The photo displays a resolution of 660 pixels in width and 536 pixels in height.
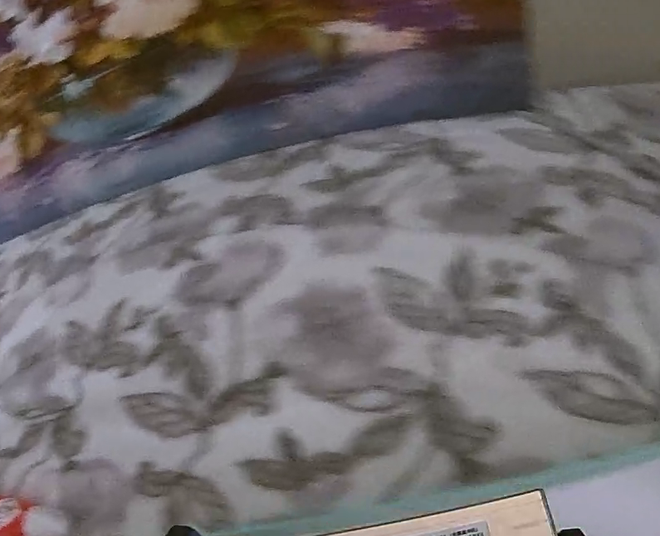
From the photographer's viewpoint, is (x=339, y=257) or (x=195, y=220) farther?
(x=195, y=220)

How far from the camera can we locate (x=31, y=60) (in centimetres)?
32.4

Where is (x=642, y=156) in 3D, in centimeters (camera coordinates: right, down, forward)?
(20.3, -8.7, 29.3)

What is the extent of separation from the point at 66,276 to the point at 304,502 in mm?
265

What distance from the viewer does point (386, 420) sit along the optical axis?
0.712 ft

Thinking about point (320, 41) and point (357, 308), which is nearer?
point (357, 308)

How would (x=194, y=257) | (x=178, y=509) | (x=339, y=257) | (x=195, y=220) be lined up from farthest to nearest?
(x=195, y=220), (x=194, y=257), (x=339, y=257), (x=178, y=509)

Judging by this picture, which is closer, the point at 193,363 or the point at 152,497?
the point at 152,497

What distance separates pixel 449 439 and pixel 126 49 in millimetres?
332

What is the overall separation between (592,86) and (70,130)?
41.1 cm

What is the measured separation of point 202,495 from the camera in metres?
0.215

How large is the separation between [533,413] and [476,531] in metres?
0.119

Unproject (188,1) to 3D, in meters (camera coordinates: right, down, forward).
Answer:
(-0.097, -0.187, 0.307)

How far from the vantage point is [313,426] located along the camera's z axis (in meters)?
0.224

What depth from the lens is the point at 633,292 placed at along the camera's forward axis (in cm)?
22.7

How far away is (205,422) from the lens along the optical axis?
0.240 meters

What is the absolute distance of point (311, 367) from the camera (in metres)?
0.245

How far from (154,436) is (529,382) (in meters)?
0.187

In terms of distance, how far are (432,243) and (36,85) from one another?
1.061 feet

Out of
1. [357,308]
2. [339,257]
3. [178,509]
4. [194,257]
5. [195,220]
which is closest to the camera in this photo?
[178,509]

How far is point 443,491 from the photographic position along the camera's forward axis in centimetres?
19.0

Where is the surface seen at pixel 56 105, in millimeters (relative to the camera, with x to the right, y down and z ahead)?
(-214, -140, 351)

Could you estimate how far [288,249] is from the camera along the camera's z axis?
11.94 inches
